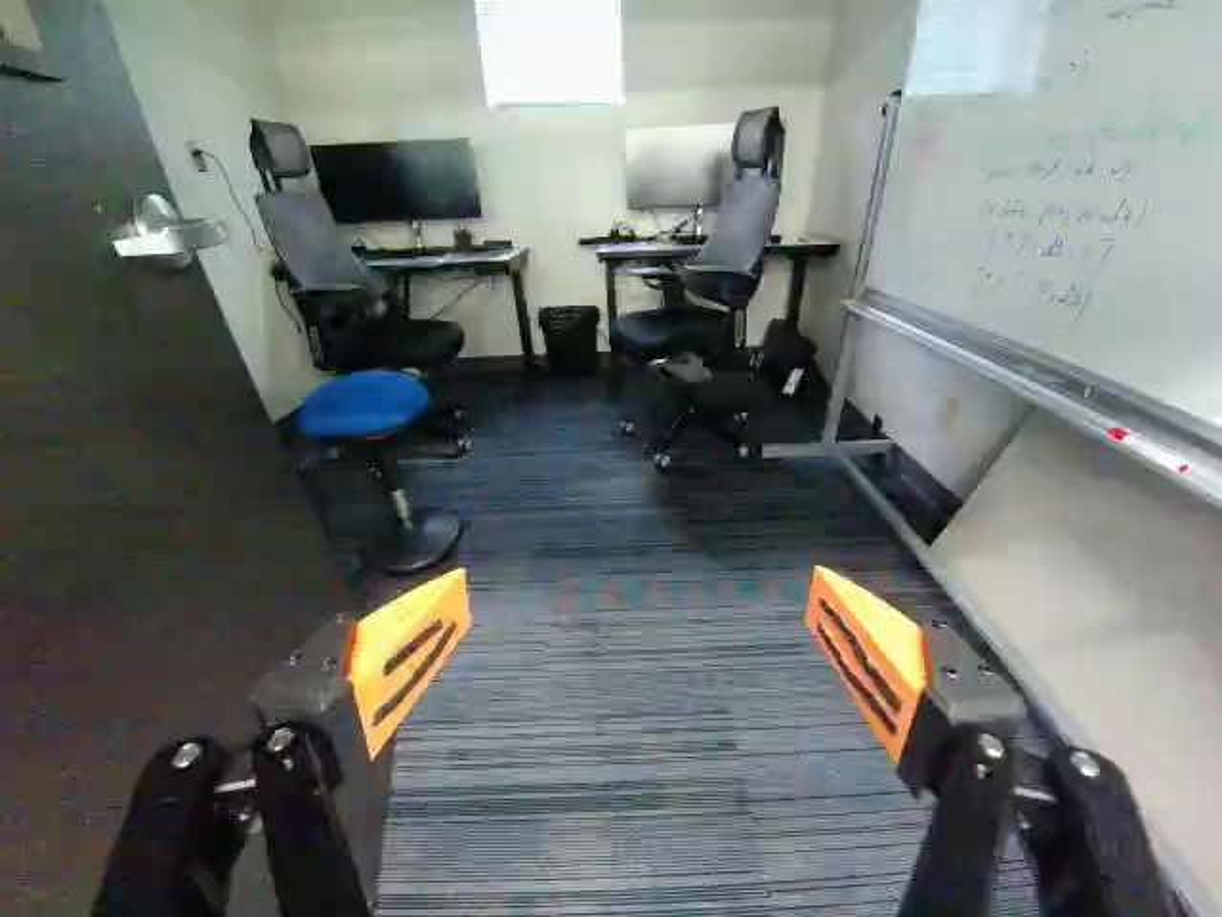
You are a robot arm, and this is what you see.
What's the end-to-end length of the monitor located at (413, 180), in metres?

0.791 metres.

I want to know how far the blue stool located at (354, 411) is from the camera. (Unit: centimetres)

116.5 centimetres.

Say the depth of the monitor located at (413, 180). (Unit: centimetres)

233.4 centimetres.

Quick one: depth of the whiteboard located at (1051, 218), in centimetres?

84.1 centimetres.

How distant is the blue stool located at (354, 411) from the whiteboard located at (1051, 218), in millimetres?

1573 millimetres.

